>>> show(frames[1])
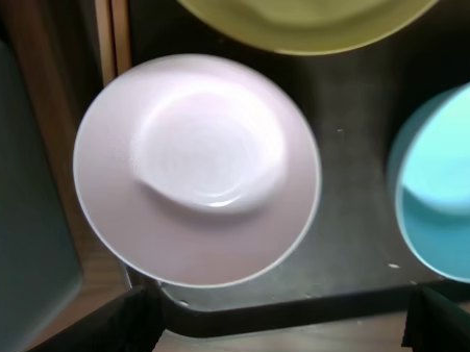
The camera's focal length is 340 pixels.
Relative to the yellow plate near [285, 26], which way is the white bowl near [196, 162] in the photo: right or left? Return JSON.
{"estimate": "left"}
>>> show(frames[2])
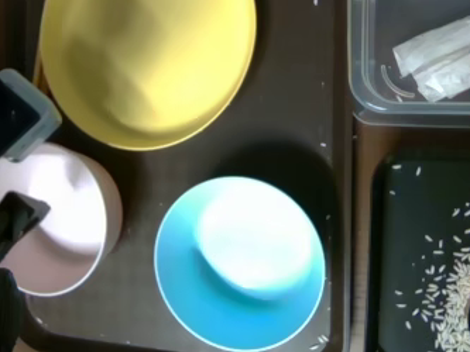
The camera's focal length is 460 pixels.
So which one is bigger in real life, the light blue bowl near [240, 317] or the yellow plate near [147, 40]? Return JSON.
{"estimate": "yellow plate"}
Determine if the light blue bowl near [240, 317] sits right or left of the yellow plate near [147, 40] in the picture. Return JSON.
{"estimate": "right"}
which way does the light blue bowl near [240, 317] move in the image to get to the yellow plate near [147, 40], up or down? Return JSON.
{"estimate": "up"}
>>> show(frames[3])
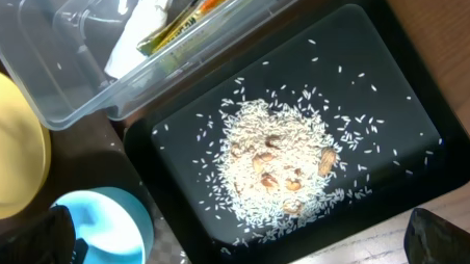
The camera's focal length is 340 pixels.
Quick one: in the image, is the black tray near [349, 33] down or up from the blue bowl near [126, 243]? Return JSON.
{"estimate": "up"}
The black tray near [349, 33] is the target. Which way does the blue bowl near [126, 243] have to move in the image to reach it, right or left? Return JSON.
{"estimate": "right"}
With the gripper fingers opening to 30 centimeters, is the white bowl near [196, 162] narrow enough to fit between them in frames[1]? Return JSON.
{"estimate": true}
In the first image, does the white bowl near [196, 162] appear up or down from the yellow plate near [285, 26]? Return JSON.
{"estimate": "down"}
